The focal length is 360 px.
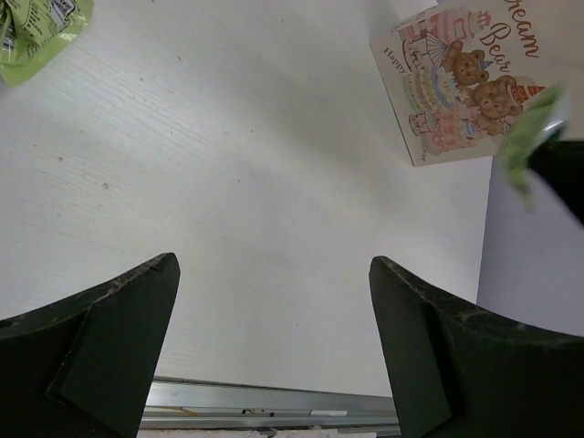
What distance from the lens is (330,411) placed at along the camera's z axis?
0.449 metres

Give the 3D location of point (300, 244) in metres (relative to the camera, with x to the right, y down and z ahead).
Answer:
(0.018, 0.025, 0.412)

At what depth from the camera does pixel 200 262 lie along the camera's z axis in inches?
12.82

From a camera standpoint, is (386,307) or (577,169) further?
(577,169)

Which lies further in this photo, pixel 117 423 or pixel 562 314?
pixel 562 314

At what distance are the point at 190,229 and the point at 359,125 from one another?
0.946ft

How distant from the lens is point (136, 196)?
28.8 cm

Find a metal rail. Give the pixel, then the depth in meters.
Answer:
[265,415], 0.385 meters

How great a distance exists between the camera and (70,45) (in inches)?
10.15

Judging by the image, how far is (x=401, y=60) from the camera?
50.1 centimetres

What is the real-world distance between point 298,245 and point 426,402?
0.321m

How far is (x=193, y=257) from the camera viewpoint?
32.1cm

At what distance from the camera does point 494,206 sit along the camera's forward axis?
2.832ft

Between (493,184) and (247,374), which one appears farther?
(493,184)

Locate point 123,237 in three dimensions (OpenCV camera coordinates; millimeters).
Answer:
(-127, 12, 281)

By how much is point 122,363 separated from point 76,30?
10.21 inches

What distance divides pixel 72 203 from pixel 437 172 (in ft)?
1.922

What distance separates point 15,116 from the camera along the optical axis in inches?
9.27
